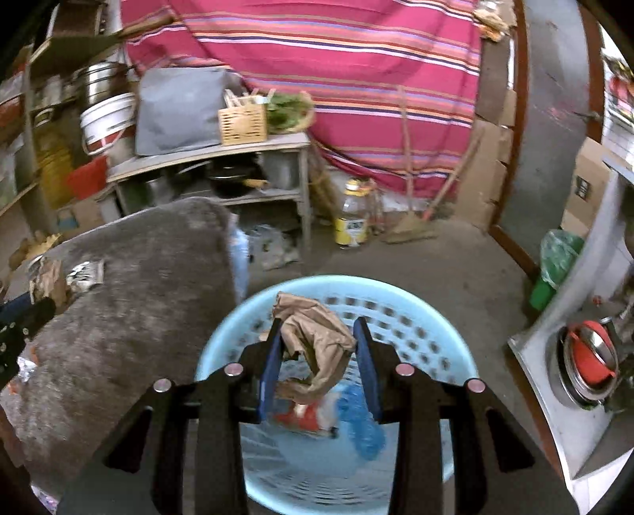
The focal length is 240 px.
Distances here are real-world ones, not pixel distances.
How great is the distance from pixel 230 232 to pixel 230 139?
1.311 feet

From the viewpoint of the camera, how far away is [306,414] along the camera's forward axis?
0.313 meters

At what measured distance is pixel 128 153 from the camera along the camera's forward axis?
2.571 ft

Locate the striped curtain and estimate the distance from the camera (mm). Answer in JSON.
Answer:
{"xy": [337, 60], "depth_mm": 828}

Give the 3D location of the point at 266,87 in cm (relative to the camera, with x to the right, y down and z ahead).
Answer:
(-22.9, -76.8, 87.3)

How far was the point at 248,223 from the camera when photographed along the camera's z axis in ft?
3.404

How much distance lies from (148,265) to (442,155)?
4.755ft

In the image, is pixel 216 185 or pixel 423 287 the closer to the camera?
pixel 216 185

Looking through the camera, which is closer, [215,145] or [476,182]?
[215,145]

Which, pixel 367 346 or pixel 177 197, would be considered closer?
pixel 367 346

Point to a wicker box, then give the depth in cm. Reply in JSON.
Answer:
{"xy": [242, 119], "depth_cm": 66.1}

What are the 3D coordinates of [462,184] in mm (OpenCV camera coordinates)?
(907, -477, 1292)

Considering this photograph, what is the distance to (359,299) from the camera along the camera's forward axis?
11.22 inches

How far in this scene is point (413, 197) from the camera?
4.192 ft

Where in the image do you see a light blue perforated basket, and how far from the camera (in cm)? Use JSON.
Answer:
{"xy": [420, 317], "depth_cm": 24.9}

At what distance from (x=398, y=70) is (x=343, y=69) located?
0.941 feet

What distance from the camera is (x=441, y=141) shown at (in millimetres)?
1125

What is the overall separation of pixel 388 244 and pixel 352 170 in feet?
1.379

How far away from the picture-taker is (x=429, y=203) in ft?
4.376

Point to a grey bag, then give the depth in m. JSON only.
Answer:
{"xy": [178, 107], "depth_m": 0.633}

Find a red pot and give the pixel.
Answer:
[591, 357]

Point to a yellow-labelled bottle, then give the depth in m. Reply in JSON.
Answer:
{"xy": [353, 214], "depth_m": 1.085}

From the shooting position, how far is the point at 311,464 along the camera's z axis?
277 millimetres
